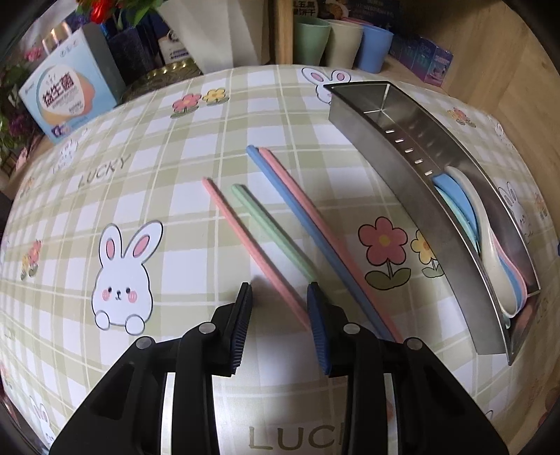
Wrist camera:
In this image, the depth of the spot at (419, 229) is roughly 14.6 cm.
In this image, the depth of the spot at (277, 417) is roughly 9.7 cm.
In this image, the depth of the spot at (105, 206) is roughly 16.6 cm.
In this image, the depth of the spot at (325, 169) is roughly 17.3 cm.
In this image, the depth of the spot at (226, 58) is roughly 24.7 cm.
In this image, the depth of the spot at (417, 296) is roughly 12.7 cm.
